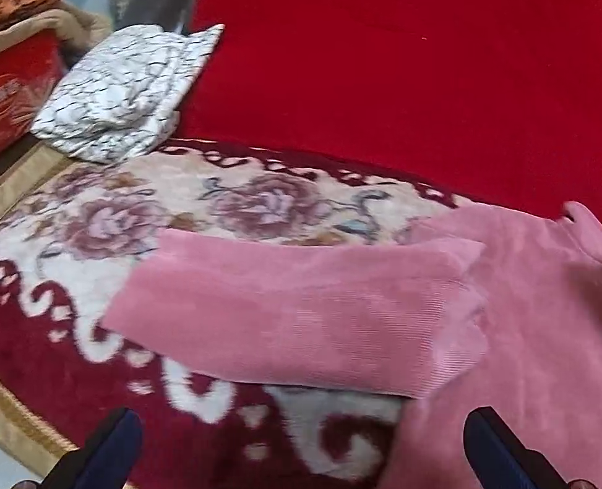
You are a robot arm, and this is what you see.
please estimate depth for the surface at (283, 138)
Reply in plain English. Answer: About 58.7 cm.
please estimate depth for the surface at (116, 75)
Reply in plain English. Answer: About 54.2 cm.
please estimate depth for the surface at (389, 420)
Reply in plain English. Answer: About 22.1 cm.
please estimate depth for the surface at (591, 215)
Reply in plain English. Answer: About 37.9 cm.
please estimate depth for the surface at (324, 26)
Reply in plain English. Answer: About 57.3 cm.
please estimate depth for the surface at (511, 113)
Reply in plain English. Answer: About 48.8 cm.
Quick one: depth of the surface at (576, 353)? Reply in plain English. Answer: Estimated at 25.5 cm.
